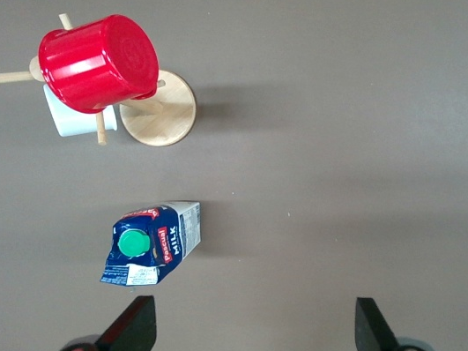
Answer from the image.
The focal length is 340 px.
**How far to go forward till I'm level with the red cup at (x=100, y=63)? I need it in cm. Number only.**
12.1

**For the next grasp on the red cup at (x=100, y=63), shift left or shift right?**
left

